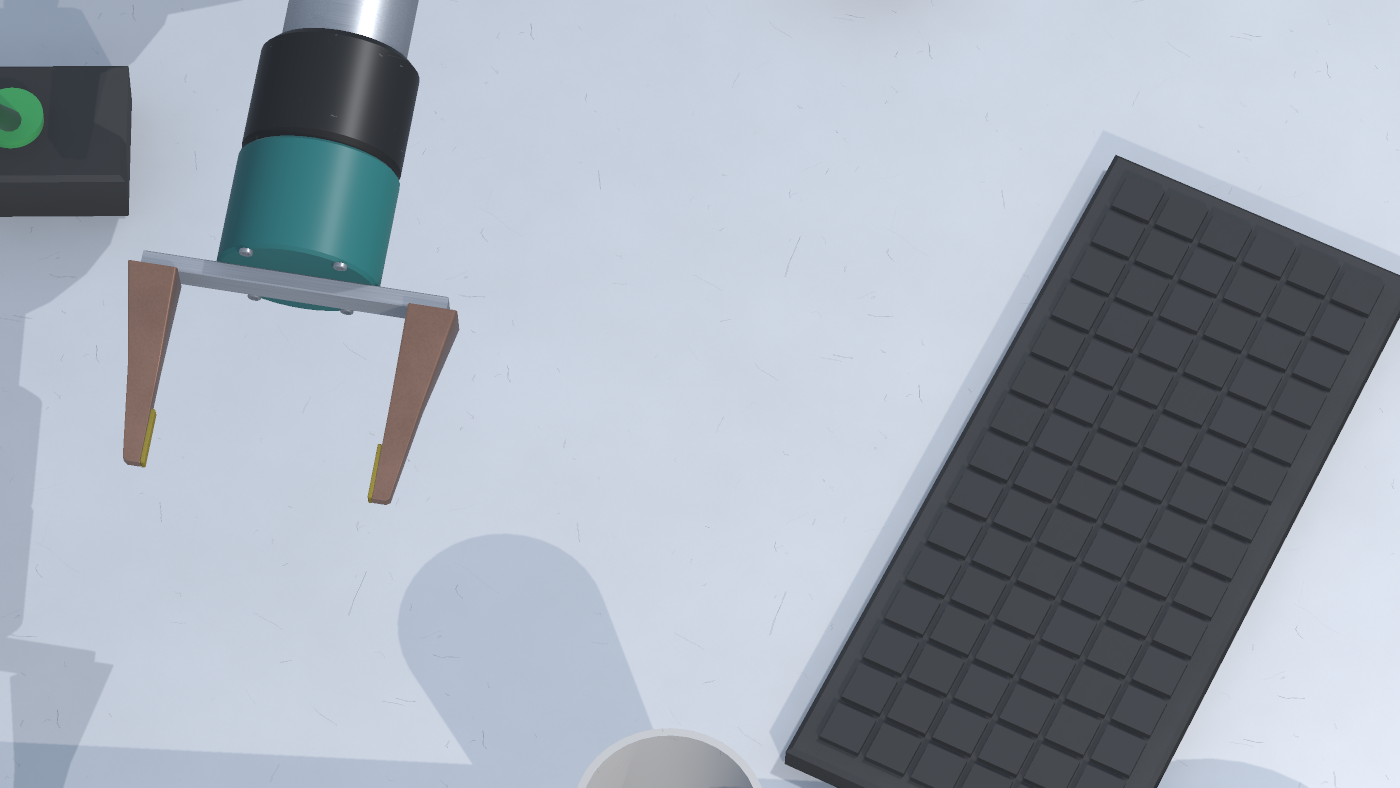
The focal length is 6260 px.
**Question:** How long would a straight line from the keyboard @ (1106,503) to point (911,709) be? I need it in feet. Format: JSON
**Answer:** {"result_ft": 0.4}

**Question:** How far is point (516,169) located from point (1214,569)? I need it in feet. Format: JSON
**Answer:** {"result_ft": 1.1}

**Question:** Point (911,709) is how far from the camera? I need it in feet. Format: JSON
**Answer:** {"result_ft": 7.8}

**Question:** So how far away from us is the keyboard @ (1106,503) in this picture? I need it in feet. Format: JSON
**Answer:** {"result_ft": 7.9}

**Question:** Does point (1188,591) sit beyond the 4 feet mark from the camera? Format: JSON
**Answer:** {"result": true}

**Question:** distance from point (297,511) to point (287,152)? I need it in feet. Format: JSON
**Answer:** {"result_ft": 0.8}

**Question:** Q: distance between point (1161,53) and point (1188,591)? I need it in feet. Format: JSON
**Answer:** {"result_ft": 0.8}

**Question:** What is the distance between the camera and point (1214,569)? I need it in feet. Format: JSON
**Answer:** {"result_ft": 7.9}

